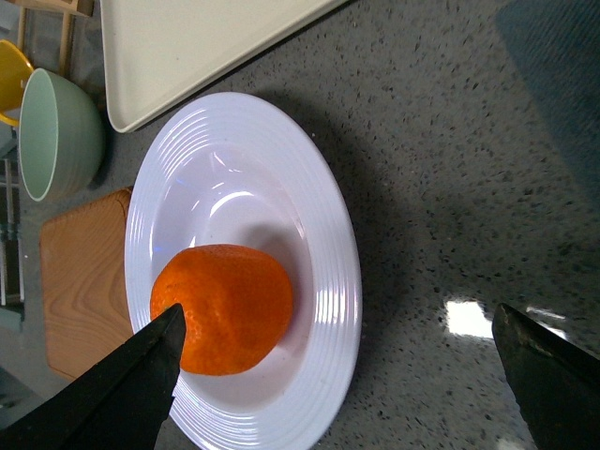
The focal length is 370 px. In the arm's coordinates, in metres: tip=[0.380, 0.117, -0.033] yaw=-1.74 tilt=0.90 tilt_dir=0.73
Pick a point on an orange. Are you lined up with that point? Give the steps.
Orange: pixel (232, 290)
Going straight down, the gripper lands at: (457, 281)
Offset right in the picture ~ -0.082 m
Offset up in the picture ~ -0.008 m
Picture right, in the arm's axes = (cos(yaw), sin(yaw)) = (cos(-1.74), sin(-1.74)) = (-0.168, -0.986)
Picture up, in the arm's axes = (-sin(yaw), cos(yaw)) = (0.986, -0.168)
Move = offset right * picture right + offset up * picture up = -0.082 * (-0.168, -0.986) + (-0.008) * (0.986, -0.168) = (0.006, 0.082) m
New position = tip + move = (0.380, 0.117) + (0.006, 0.082) = (0.386, 0.199) m
Length of the move = sqrt(0.006**2 + 0.082**2) = 0.082 m
Lined up (within 0.02 m)? 0.082 >= 0.02, so no
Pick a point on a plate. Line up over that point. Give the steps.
Plate: pixel (232, 173)
Going straight down, the gripper lands at: (457, 281)
Offset right in the picture ~ -0.135 m
Offset up in the picture ~ 0.055 m
Picture right, in the arm's axes = (cos(yaw), sin(yaw)) = (cos(-1.74), sin(-1.74)) = (-0.168, -0.986)
Picture up, in the arm's axes = (-sin(yaw), cos(yaw)) = (0.986, -0.168)
Move = offset right * picture right + offset up * picture up = -0.135 * (-0.168, -0.986) + 0.055 * (0.986, -0.168) = (0.077, 0.124) m
New position = tip + move = (0.380, 0.117) + (0.077, 0.124) = (0.457, 0.241) m
Length of the move = sqrt(0.077**2 + 0.124**2) = 0.146 m
Lined up before moving (within 0.02 m)? 0.146 >= 0.02, so no
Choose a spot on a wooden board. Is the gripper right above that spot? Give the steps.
Wooden board: pixel (82, 241)
Going straight down, the gripper lands at: (457, 281)
Offset right in the picture ~ -0.412 m
Offset up in the picture ~ -0.001 m
Picture right, in the arm's axes = (cos(yaw), sin(yaw)) = (cos(-1.74), sin(-1.74)) = (-0.168, -0.986)
Picture up, in the arm's axes = (-sin(yaw), cos(yaw)) = (0.986, -0.168)
Move = offset right * picture right + offset up * picture up = -0.412 * (-0.168, -0.986) + (-0.001) * (0.986, -0.168) = (0.068, 0.406) m
New position = tip + move = (0.380, 0.117) + (0.068, 0.406) = (0.448, 0.523) m
Length of the move = sqrt(0.068**2 + 0.406**2) = 0.412 m
Lined up (within 0.02 m)? 0.412 >= 0.02, so no
